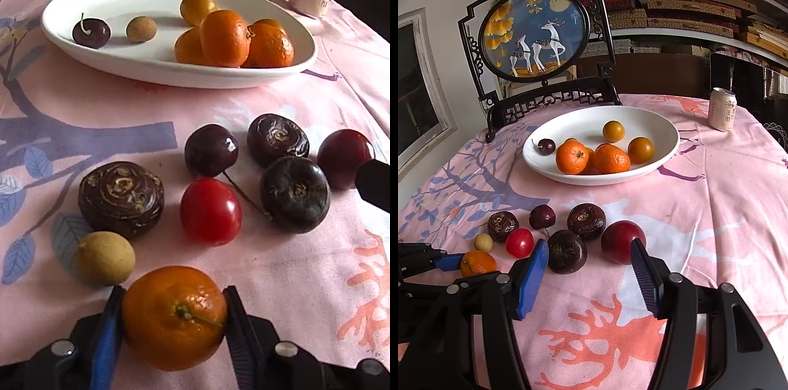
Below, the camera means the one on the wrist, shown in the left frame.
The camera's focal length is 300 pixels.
<question>What distance is the cherry seen at <91, 31> from the camera at in m?</question>
<answer>0.195</answer>
<question>Is the mandarin seen at <174, 317> small enough across to fit a 0.08 metres opening? True or false?</question>
<answer>true</answer>
<question>distance from camera to the mandarin seen at <174, 317> in m?</question>
<answer>0.092</answer>
<question>depth of the pink tablecloth seen at <341, 286>
(Unit: m)</question>
<answer>0.140</answer>
